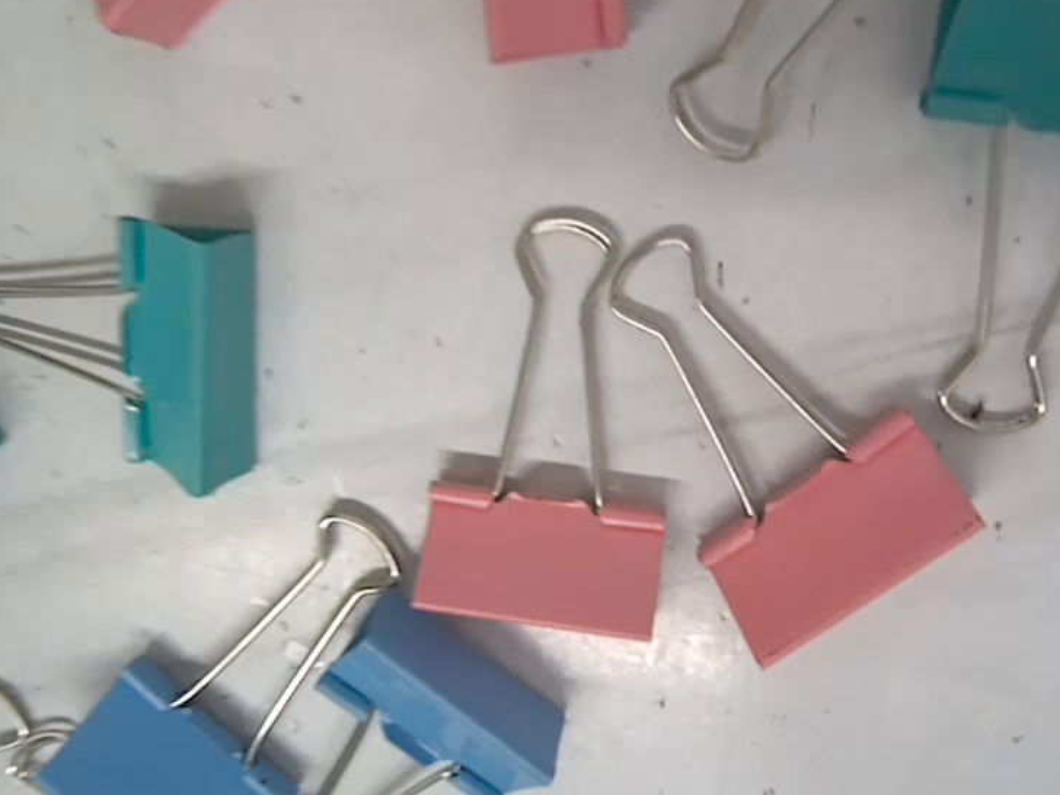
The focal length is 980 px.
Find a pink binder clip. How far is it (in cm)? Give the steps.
Location: (527, 559)
Endpoints: (532, 624), (590, 213)
Span in the image = sqrt((590 - 532)^2 + (624 - 213)^2) = 415 px
Actual span ≈ 7.8 cm
Distance from the camera = focal length * actual span / span in the image = 980 * 7.8 / 415 = 18.4 cm
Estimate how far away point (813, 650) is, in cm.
21.0
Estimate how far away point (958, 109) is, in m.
0.169
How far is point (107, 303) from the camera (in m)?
0.211
